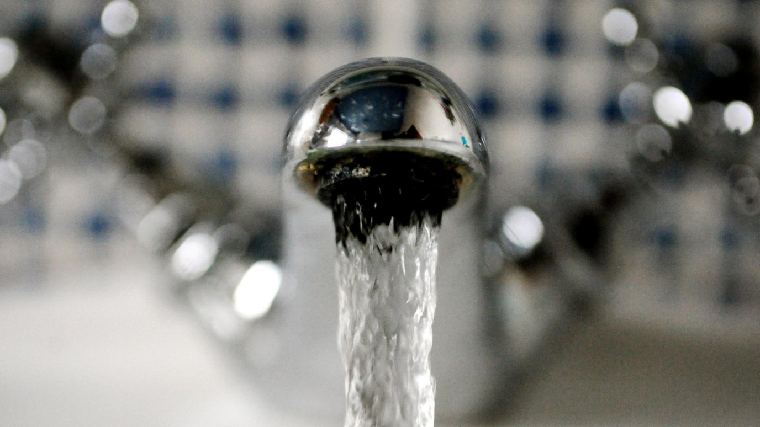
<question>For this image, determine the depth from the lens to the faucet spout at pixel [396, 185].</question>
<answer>17.0 centimeters.</answer>
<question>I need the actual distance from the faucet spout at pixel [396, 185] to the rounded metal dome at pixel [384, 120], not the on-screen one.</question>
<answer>1.3 centimeters.</answer>
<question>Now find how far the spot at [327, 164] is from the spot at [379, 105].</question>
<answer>1.3 centimeters.</answer>
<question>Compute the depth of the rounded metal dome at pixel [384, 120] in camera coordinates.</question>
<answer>16.1 centimeters.</answer>
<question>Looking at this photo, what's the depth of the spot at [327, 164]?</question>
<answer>16.8 centimeters.</answer>
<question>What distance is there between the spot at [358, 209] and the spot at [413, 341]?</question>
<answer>2.9 centimeters.</answer>
